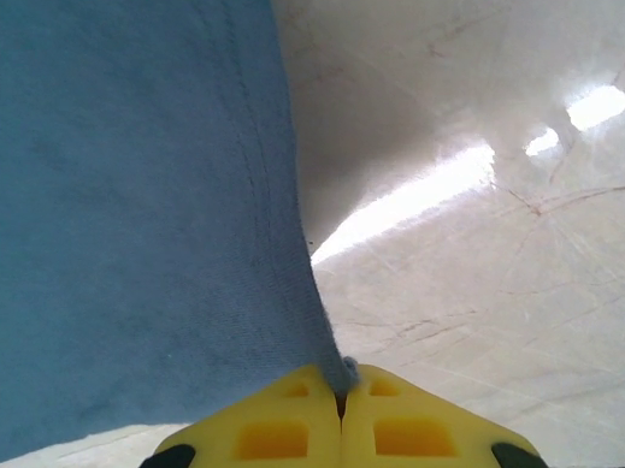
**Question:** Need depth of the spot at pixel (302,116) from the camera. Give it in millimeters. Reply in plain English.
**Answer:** It's about 117 mm away.

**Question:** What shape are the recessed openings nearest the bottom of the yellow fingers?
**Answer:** They are roughly four-sided, with rounded corners.

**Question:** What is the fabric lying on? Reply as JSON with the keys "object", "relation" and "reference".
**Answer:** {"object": "blue fabric", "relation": "on", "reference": "shiny pale veined surface"}

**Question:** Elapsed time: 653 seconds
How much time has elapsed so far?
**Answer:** The elapsed time is 653 seconds.

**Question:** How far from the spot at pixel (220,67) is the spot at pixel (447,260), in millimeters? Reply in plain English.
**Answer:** It comes to 80 mm.

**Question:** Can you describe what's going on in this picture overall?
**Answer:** A yellow gripper at the bottom of the view is pinching the corner of a blue piece of fabric. The fabric is spread over a shiny, pale surface with marble-like veins, which reflects bright light on the right.

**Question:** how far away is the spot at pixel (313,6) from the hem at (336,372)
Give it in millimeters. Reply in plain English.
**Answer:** Approximately 77 mm.

